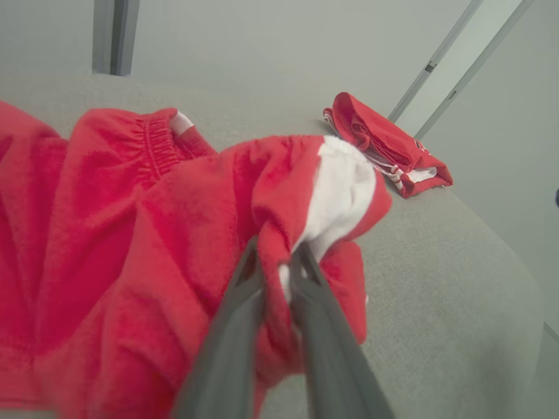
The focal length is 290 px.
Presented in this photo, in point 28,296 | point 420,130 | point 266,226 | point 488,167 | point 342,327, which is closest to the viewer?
point 342,327

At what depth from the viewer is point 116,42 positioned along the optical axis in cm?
52.4

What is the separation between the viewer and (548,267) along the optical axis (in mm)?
853

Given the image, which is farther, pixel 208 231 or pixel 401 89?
pixel 401 89

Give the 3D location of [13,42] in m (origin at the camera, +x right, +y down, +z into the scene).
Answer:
(-0.411, -0.260, 0.432)

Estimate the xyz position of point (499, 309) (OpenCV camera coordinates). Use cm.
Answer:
(22.7, 10.3, 28.1)

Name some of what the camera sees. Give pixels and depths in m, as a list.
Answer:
- garment [85,233]: 0.124 m

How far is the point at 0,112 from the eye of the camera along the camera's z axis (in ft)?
0.459

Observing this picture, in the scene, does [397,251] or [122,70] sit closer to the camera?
[397,251]

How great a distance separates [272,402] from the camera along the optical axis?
0.125 metres

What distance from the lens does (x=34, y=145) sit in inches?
5.35

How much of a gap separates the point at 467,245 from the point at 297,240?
0.354 m

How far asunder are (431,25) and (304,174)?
1.082 m

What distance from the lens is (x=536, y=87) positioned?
2.757ft

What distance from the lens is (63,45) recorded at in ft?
1.556

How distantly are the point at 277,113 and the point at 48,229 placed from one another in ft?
1.020

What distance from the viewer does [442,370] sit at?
19.1 cm

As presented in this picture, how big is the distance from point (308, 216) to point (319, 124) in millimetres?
361
